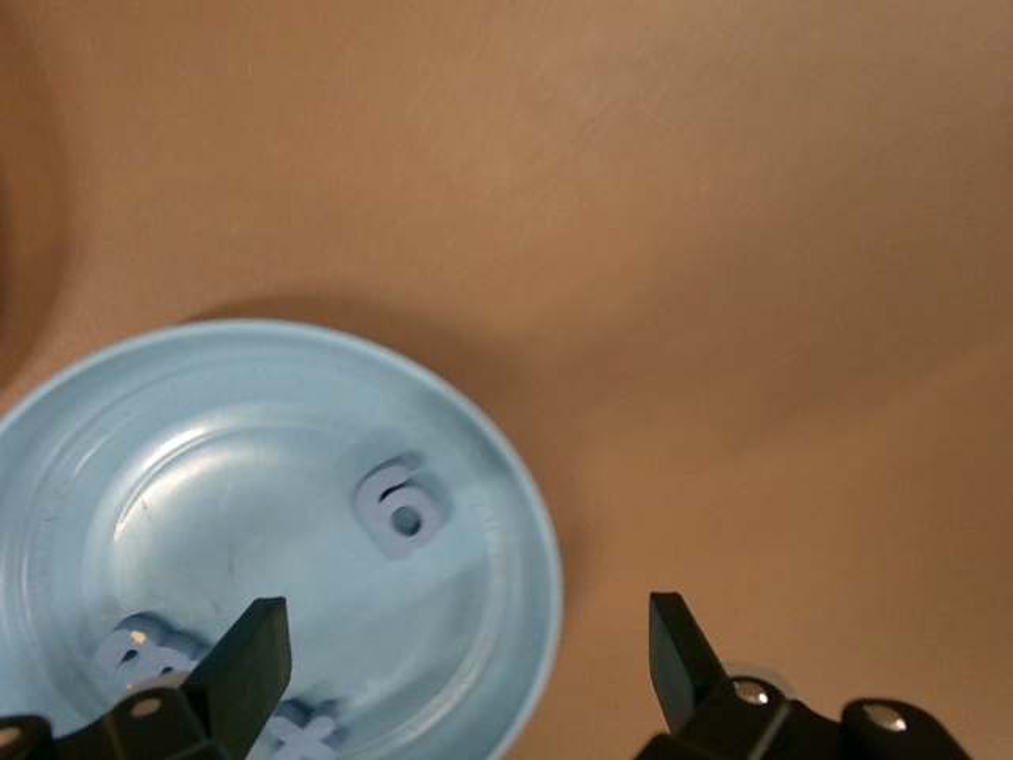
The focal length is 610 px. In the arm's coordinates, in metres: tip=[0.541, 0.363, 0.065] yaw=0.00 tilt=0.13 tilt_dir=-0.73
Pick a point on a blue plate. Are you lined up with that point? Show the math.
Blue plate: pixel (531, 537)
Spot straight below the gripper: (462, 513)
Error right in the picture ≈ 0.023 m
Error up in the picture ≈ -0.004 m
Picture right, in the arm's axes = (cos(yaw), sin(yaw)) = (cos(0.00), sin(0.00)) = (1.000, 0.000)
Picture up, in the arm's axes = (-sin(yaw), cos(yaw)) = (0.000, 1.000)
Move = error right * picture right + error up * picture up = 0.023 * (1.000, 0.000) + (-0.004) * (0.000, 1.000) = (0.023, -0.004) m
New position = tip + move = (0.541, 0.363) + (0.023, -0.004) = (0.564, 0.359) m
Length of the move = sqrt(0.023^2 + (-0.004)^2) = 0.023 m
Lined up (within 0.02 m)? 0.023 >= 0.02, so no
